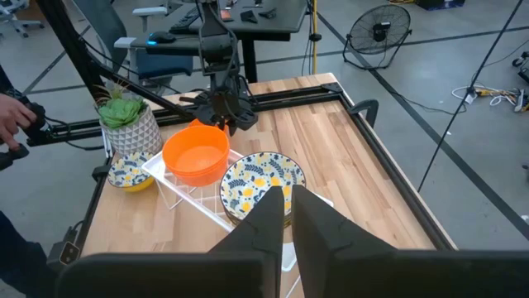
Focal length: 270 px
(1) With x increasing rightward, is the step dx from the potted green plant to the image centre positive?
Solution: yes
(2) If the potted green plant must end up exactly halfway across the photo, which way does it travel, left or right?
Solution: right
